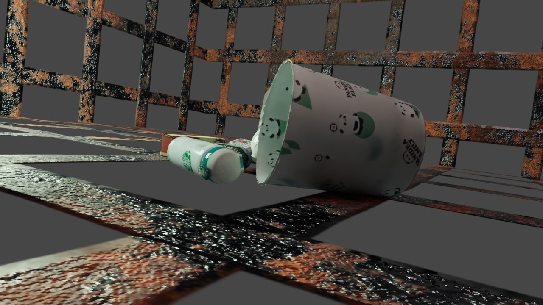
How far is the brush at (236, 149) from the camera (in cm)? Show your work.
Edges: (216, 142), (246, 167)
Physical span parallel to the image plane ≈ 9.4 cm
Span in pixels = √((246 - 216)² + (167 - 142)²) = 39 px
Focal length ≈ 390 px
Distance = focal length · physical span / span in pixels = 390 · 9.4 / 39 = 94.0 cm
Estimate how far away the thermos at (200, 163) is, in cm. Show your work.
Edges: (168, 145), (240, 173)
Physical span parallel to the image plane ≈ 14.2 cm
Span in pixels = √((240 - 168)² + (173 - 145)²) = 77 px
Distance = focal length · physical span / span in pixels = 390 · 14.2 / 77 = 71.9 cm
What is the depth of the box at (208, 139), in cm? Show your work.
Edges: (161, 138), (224, 142)
Physical span parallel to the image plane ≈ 17.1 cm
Span in pixels = √((224 - 161)² + (142 - 138)²) = 63 px
Distance = focal length · physical span / span in pixels = 390 · 17.1 / 63 = 105.9 cm
